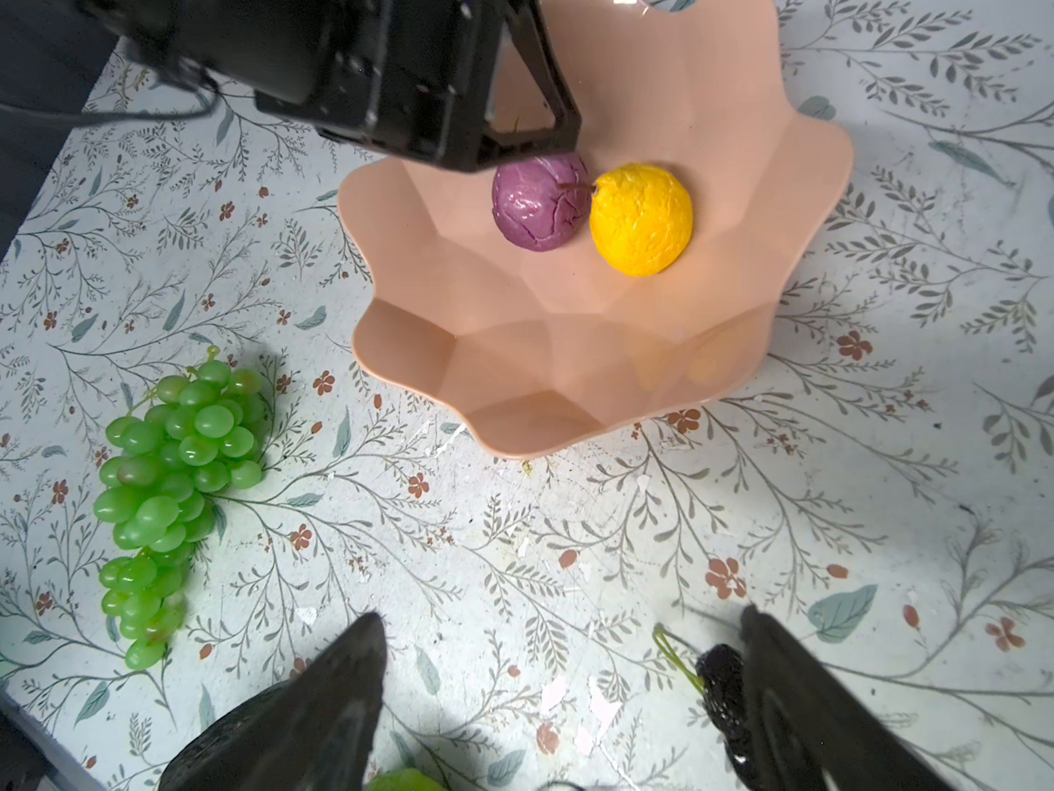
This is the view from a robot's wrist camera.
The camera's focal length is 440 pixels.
The yellow fruit seen at <639, 212> less wide than 8 centimeters? Yes.
please estimate depth for the purple fruit seen at <543, 190>
Report lengths in centimeters. Tell me briefly. The distance between the lens and the purple fruit seen at <543, 190> is 23.2 centimeters.
